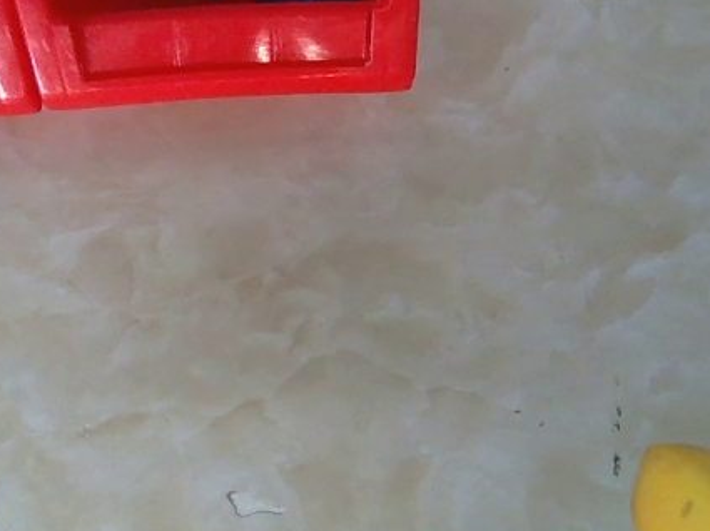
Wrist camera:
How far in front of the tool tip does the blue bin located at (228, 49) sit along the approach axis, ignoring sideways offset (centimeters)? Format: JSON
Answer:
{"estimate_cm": 14.1}
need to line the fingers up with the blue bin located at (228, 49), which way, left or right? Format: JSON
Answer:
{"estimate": "left"}
